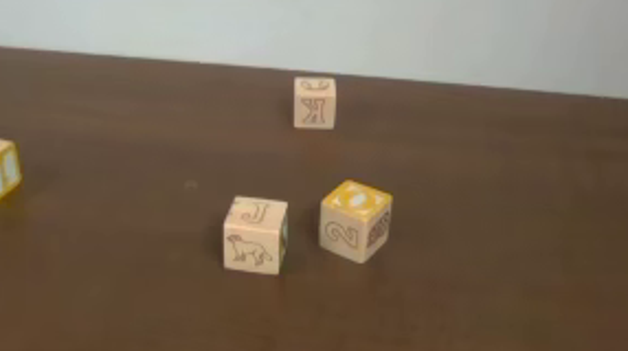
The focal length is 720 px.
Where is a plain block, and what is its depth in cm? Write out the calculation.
Position in the image: (253, 235)
Edges: (250, 270), (259, 198)
Size in the image = sqrt((259 - 250)**2 + (270 - 198)**2) = 73 px
Real size ~ 3.9 cm
Depth = focal length * real size / size in the image = 720 * 3.9 / 73 = 38.5 cm
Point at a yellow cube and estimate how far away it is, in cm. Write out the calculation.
Position in the image: (356, 218)
Edges: (342, 255), (367, 187)
Size in the image = sqrt((367 - 342)**2 + (255 - 187)**2) = 72 px
Real size ~ 4.1 cm
Depth = focal length * real size / size in the image = 720 * 4.1 / 72 = 41.0 cm
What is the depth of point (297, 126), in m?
0.54
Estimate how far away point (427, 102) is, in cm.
58.6
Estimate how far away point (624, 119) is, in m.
0.56
